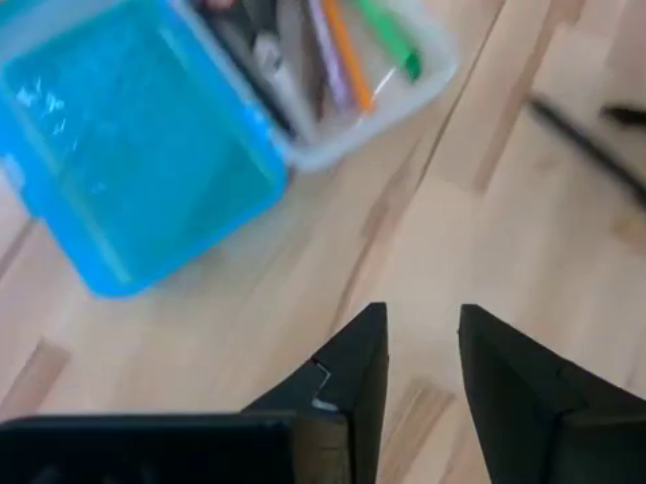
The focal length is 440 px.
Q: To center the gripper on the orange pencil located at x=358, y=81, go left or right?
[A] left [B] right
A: A
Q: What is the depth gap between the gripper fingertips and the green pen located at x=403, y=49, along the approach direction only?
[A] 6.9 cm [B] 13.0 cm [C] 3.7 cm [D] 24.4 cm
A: D
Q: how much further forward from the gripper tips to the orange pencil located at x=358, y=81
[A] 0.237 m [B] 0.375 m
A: A
